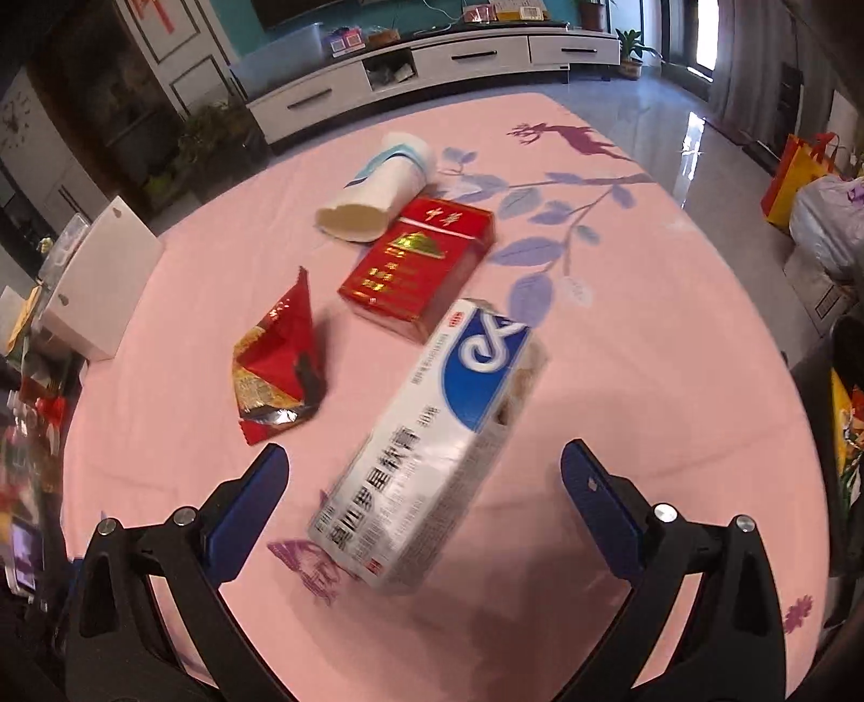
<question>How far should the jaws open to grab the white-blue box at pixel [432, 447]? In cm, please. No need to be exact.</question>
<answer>around 5 cm</answer>
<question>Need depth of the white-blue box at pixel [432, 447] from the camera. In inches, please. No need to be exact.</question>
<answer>around 5 in</answer>
